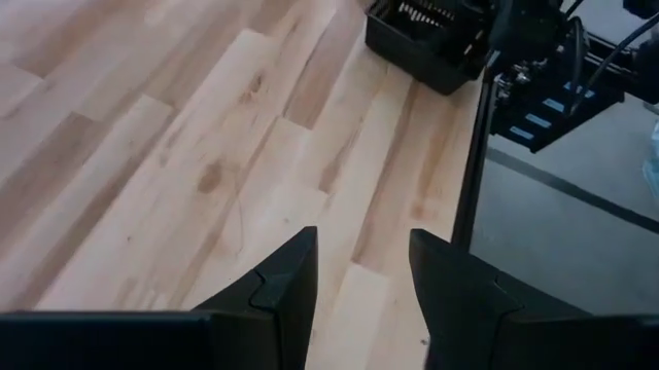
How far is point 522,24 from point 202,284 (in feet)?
1.257

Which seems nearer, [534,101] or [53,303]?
[53,303]

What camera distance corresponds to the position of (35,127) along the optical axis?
12.26 inches

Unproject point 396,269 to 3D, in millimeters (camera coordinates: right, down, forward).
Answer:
(65, 81, 330)

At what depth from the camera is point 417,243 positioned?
0.097 m

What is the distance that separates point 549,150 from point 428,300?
186.7 centimetres

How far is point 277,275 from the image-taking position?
71mm

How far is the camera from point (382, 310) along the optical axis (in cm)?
31.1

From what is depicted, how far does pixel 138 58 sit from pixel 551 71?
0.596 m

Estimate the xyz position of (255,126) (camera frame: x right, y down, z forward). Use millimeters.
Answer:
(-82, -66, 362)

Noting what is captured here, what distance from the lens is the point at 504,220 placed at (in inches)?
54.99

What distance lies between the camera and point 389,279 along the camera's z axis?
1.065 feet

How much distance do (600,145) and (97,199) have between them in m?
2.161

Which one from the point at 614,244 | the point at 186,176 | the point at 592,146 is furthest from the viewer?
the point at 592,146

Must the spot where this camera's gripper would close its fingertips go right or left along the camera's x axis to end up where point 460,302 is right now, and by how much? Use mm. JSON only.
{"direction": "right", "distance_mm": 18}

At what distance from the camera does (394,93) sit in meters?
0.423

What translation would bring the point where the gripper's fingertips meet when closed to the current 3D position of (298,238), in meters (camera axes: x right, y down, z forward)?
(-0.020, -0.005, -0.015)

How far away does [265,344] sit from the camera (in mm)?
52

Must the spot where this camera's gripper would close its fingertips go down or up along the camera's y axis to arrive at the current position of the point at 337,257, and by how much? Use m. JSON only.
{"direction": "down", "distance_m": 0.048}

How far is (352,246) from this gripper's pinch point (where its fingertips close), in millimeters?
225

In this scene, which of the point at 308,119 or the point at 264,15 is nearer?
the point at 308,119

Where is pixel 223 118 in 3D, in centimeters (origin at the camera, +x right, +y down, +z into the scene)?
(-11.6, -7.5, 35.8)

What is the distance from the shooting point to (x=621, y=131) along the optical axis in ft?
5.919

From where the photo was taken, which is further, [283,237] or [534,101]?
[534,101]

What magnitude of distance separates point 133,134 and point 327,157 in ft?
0.648

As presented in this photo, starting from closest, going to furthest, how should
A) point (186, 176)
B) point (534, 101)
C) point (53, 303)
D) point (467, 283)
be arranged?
1. point (467, 283)
2. point (53, 303)
3. point (186, 176)
4. point (534, 101)

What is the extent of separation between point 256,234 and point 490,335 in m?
0.273
